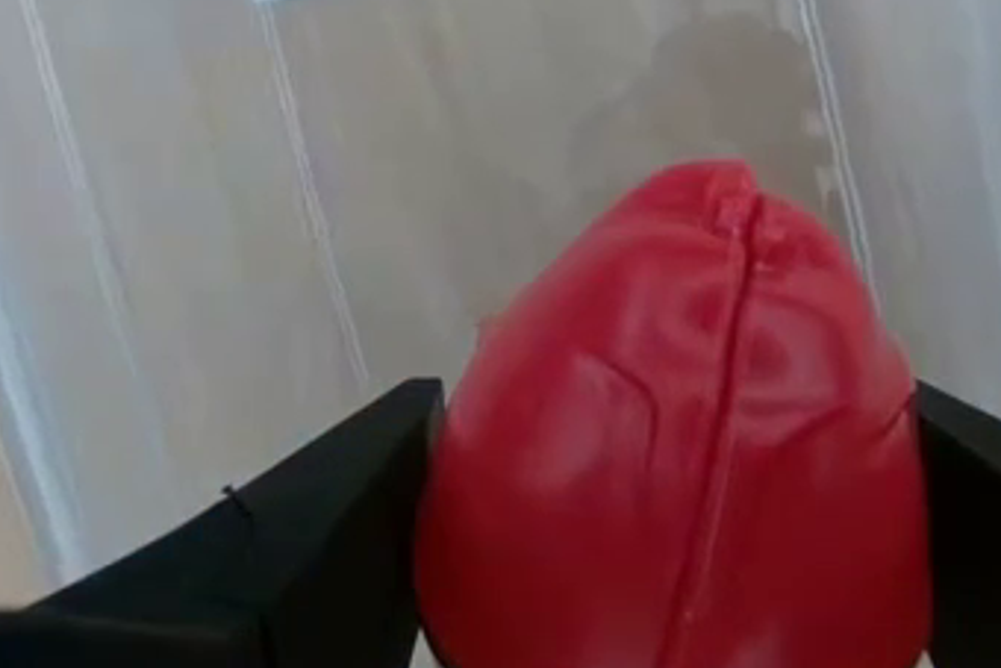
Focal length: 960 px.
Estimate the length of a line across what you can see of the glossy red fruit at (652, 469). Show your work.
True size ≈ 4.2 cm
Opposite edges: (431, 469), (920, 469)
Size in pixels = 920 − 431 = 489 px
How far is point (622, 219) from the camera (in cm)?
8.4
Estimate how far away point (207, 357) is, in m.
0.161
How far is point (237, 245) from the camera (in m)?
0.157
